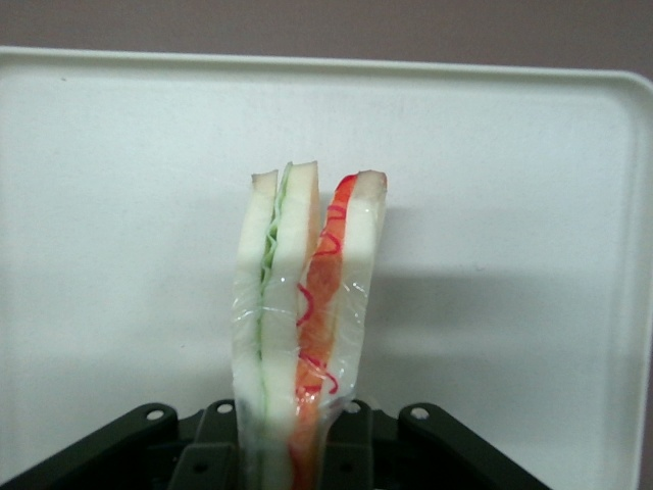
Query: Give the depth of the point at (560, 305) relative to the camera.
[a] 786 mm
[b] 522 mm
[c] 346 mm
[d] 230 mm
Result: [d] 230 mm
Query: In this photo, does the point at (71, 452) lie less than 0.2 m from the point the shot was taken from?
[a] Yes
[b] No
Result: [a] Yes
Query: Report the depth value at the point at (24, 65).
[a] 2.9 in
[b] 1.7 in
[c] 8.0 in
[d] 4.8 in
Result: [c] 8.0 in
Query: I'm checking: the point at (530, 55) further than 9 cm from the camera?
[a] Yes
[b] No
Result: [a] Yes
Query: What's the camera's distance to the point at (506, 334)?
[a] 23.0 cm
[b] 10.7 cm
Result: [a] 23.0 cm
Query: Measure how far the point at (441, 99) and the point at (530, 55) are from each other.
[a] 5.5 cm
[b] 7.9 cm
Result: [a] 5.5 cm
